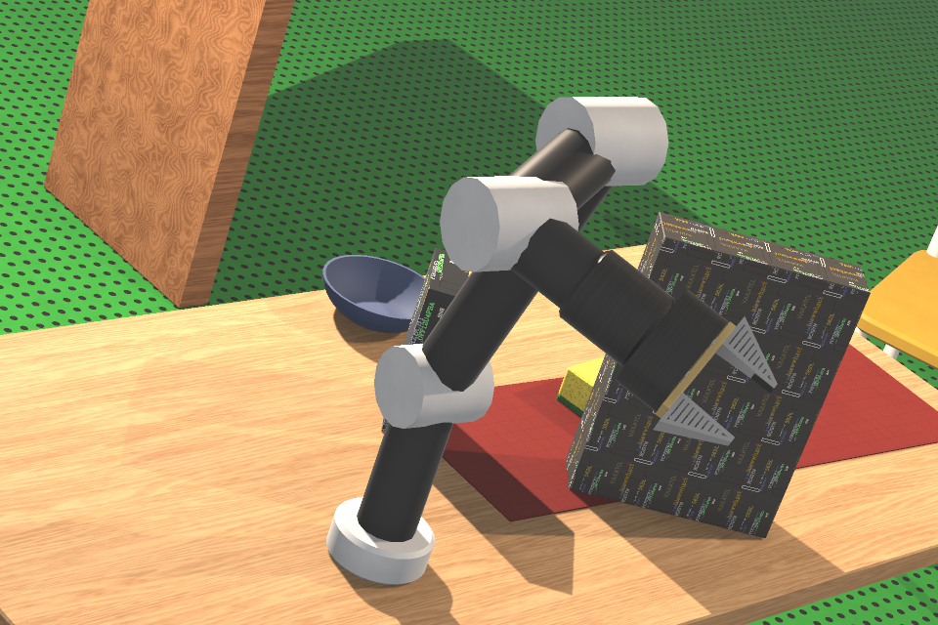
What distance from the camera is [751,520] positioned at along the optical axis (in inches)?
93.31

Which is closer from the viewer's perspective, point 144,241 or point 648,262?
point 648,262

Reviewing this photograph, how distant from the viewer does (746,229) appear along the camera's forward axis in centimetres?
543.0

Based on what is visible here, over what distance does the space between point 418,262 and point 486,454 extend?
7.994 ft

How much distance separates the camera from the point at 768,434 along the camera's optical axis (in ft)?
7.626

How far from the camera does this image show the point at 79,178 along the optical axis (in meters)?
4.488

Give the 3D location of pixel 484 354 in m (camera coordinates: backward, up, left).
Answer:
(-2.010, -0.035, -0.013)

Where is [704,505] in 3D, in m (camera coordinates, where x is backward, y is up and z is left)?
(-2.360, -0.188, -0.230)

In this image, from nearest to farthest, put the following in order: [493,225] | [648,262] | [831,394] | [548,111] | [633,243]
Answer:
[493,225] → [548,111] → [648,262] → [831,394] → [633,243]

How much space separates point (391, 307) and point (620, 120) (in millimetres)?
755

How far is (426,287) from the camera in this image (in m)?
2.307

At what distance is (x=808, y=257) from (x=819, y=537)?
30.9 cm

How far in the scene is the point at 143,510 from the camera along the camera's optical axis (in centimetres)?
210.0

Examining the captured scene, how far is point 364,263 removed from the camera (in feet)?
8.460

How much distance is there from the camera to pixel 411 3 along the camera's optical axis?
19.896 feet

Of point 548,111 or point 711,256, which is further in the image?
point 711,256

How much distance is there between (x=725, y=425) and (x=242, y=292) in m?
2.235
